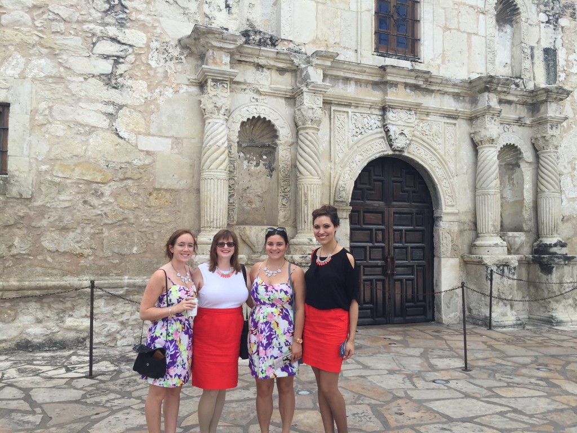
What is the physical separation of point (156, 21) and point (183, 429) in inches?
203

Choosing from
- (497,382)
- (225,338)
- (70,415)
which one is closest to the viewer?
(225,338)

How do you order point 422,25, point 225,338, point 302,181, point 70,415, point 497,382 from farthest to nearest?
point 422,25
point 302,181
point 497,382
point 70,415
point 225,338

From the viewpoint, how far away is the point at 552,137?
8312mm

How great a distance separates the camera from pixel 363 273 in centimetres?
744

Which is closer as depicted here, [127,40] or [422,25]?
[127,40]

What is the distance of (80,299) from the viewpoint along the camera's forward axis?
5.65 meters

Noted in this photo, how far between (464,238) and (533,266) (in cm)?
147

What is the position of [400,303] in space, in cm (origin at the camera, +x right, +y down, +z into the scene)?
(190, 146, 776)

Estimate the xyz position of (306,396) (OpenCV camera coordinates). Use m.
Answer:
(0.16, 1.61, 4.11)

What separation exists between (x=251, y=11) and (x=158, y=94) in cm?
197

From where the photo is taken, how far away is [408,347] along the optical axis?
600 centimetres

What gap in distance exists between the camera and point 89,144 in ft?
18.9

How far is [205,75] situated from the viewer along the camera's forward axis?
6117 millimetres

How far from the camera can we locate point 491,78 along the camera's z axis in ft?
25.0

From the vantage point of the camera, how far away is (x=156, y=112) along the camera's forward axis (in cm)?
612

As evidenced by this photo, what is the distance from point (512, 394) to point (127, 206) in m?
4.82

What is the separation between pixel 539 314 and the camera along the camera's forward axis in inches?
320

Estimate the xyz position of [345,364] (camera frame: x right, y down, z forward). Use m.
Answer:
(0.64, 1.67, 5.16)

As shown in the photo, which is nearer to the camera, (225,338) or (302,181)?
(225,338)

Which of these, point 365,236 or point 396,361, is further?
point 365,236

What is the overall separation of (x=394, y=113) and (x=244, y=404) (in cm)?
530

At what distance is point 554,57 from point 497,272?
14.7 ft
